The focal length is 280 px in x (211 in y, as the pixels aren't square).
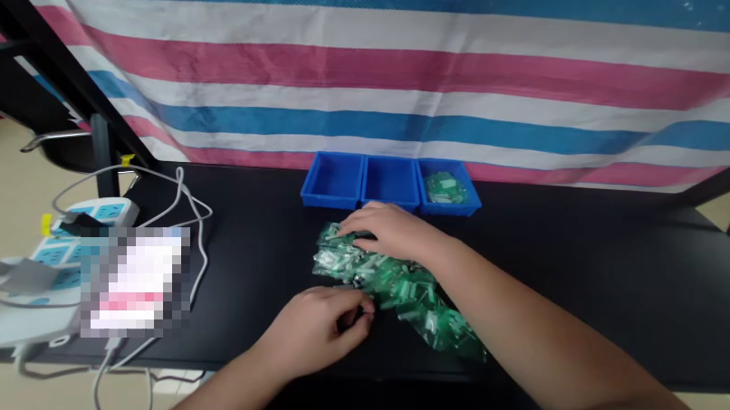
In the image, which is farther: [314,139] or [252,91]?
[314,139]

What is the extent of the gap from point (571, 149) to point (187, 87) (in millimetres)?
657

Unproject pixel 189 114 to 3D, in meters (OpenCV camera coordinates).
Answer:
(-0.288, -0.194, 0.431)

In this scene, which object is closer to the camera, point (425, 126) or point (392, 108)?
point (392, 108)

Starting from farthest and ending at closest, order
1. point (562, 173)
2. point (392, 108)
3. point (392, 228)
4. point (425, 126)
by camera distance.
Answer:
point (562, 173) > point (425, 126) > point (392, 108) > point (392, 228)

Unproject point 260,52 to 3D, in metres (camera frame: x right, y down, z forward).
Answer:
(-0.133, -0.253, 0.316)

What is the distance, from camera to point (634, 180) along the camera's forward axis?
2.130 ft

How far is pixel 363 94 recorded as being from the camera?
0.39m

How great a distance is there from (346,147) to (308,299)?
1.092ft

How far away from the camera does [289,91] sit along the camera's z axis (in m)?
0.38

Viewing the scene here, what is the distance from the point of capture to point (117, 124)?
0.45 meters

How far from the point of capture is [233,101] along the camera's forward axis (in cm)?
40.3

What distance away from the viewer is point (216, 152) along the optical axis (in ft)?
1.82

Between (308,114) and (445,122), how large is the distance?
0.23m

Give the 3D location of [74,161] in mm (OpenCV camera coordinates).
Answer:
(-755, -149, 712)

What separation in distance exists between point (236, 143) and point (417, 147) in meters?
0.34

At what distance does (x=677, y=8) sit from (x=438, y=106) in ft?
0.95

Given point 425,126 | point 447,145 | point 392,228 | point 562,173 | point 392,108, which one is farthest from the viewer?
point 562,173

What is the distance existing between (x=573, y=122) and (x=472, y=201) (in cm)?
23.3

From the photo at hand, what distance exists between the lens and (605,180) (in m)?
0.66

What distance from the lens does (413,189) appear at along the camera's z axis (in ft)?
1.63

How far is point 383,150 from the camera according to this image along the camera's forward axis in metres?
0.53

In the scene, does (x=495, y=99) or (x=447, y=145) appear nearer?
(x=495, y=99)
